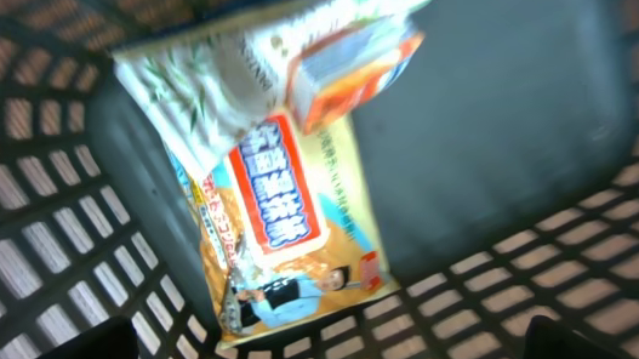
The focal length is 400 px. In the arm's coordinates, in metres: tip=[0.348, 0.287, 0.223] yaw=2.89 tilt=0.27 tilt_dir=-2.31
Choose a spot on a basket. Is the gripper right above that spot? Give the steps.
Basket: pixel (541, 192)
Spot straight below the gripper: (288, 196)
Error right in the image ≈ 0.199 m
Error up in the image ≈ -0.005 m
Image right, in the arm's axes = (cos(yaw), sin(yaw)) = (cos(2.89), sin(2.89)) = (-0.969, 0.249)
Image up, in the arm's axes = (-sin(yaw), cos(yaw)) = (-0.249, -0.969)
Move = error right × image right + error up × image up = 0.199 × (-0.969, 0.249) + (-0.005) × (-0.249, -0.969) = (-0.192, 0.054) m
New position = tip + move = (0.348, 0.287) + (-0.192, 0.054) = (0.156, 0.341) m
Length of the move = √((-0.192)² + 0.054²) = 0.199 m
Lined up (within 0.02 m)? 0.199 ≥ 0.02, so no
